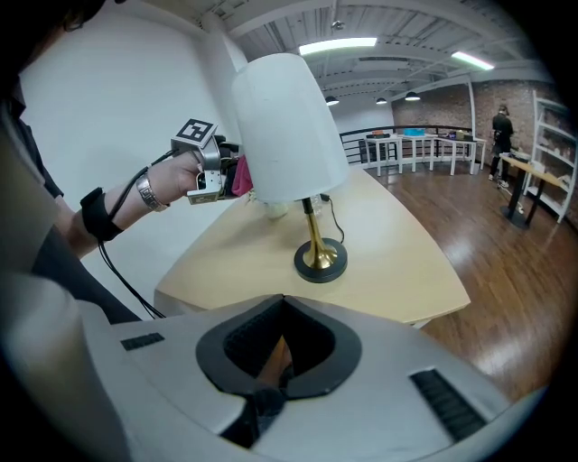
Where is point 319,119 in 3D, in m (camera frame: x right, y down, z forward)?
(0.039, -0.130, 0.132)

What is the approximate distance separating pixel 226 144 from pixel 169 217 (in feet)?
2.015

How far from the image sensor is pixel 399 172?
88.81 inches

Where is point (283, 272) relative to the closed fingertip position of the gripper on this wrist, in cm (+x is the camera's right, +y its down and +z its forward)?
(0.1, 5.8, 24.4)

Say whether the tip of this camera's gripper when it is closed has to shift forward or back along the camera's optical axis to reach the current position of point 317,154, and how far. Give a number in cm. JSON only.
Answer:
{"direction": "forward", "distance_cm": 3.6}

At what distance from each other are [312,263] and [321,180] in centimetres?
20.5

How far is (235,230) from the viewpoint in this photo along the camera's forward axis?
64.9cm

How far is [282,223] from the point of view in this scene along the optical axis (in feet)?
1.837

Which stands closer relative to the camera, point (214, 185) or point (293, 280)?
point (214, 185)

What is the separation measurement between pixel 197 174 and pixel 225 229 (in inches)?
20.61

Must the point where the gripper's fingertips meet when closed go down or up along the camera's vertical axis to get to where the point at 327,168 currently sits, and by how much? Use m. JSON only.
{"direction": "up", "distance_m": 0.126}

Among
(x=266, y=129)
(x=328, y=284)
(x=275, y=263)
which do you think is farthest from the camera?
(x=275, y=263)

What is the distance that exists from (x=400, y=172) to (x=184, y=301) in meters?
3.637

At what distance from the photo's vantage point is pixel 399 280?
8.79 inches

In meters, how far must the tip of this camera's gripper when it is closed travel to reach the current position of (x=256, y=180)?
0.145

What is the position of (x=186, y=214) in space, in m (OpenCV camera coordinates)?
(-0.568, -0.091, 0.681)

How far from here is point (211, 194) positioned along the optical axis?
8.65 inches

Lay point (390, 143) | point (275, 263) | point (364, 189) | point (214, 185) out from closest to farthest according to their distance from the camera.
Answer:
point (214, 185), point (275, 263), point (364, 189), point (390, 143)

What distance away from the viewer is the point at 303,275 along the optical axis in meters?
0.301

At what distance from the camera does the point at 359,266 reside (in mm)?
287

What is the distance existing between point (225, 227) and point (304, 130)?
0.693 m

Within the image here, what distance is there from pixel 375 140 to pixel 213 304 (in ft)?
10.671

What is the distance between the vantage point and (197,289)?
387 mm

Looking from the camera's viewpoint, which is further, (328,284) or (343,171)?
(328,284)

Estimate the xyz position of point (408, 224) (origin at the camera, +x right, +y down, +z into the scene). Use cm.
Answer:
(36.5, -1.7, 32.3)

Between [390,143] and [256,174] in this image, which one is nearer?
[256,174]

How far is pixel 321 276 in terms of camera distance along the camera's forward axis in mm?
280
